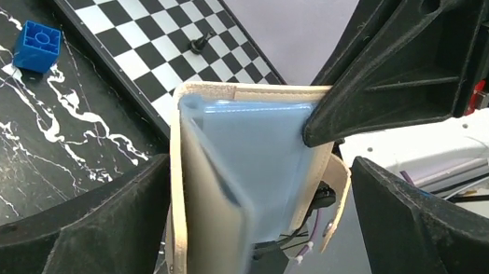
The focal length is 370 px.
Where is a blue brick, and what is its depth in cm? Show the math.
Position in the image: (37, 43)
Endpoints: (30, 70), (44, 25)
Span in pixels = sqrt((44 - 30)^2 + (70 - 25)^2) = 47 px
Physical span ≈ 4.9 cm
Depth = focal length * physical span / span in pixels = 370 * 4.9 / 47 = 38.6 cm
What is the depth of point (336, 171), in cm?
20.4
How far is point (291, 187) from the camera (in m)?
0.195
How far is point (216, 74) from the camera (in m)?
0.574
